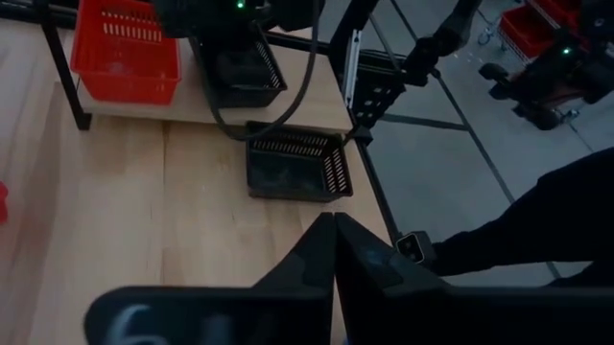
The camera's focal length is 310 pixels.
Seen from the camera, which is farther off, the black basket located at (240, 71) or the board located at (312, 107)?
the board

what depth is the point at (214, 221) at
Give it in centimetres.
41.3 cm

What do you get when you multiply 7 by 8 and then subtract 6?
The result is 50

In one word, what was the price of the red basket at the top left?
Unknown

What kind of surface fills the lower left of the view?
A light wooden surface

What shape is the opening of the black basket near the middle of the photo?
Its opening is roughly rectangular.

